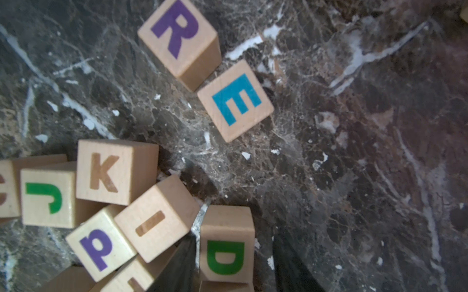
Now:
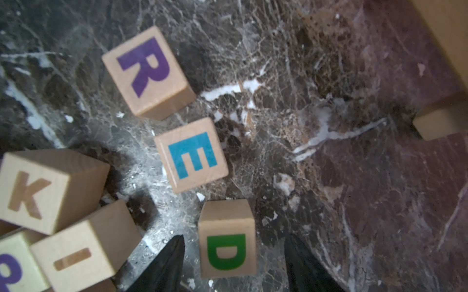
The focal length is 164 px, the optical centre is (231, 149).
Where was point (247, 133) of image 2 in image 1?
[278, 81]
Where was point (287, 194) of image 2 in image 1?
[333, 132]
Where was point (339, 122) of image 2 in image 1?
[373, 42]
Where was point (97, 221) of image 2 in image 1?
[162, 186]
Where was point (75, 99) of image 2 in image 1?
[117, 93]
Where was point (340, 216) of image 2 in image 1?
[397, 141]
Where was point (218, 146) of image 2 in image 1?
[258, 84]
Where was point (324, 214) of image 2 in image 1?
[378, 143]
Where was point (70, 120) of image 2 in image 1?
[117, 114]
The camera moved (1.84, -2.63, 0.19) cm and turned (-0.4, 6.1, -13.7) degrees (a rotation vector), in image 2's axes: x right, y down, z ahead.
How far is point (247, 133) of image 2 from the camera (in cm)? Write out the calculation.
Match in image 1: (278, 81)
Lens distortion: small
Corrected for the turn = (278, 81) rotated by (0.4, -6.1, 13.7) degrees = (274, 92)
Parallax in y = 92 - 133 = -41 px
Pixels from centre = 92 - 149 = -57 px
Depth = (focal length * move down - pixels from centre * move ahead) / parallax = (164 * (-2.63) - (-57) * 0.19) / (-41) = (-431.32 - (-10.83)) / (-41) = -420.49 / (-41) = 10.3 cm
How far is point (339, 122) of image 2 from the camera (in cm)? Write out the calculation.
Match in image 1: (373, 42)
Lens distortion: small, but non-square pixels can throw off triangulation
Estimated depth: about 11.4 cm
